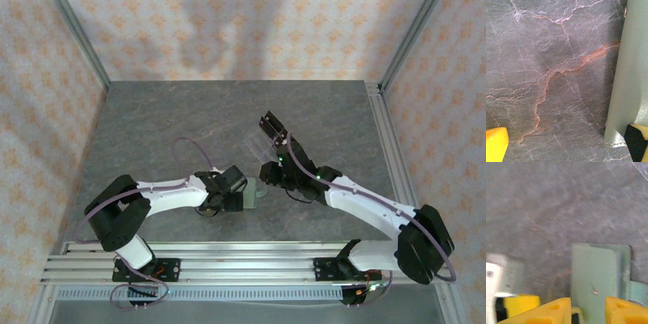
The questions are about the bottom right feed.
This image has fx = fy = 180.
- Along the gripper's forward direction, how far do the fingertips have left to the sage-green card holder seen at (596, 280), in cm? Round it. Spell it out.
- Ten centimetres.
- How far to the side of the end effector does the sage-green card holder seen at (596, 280) lie, in cm? Round it. Spell it out.
- Right by one centimetre.
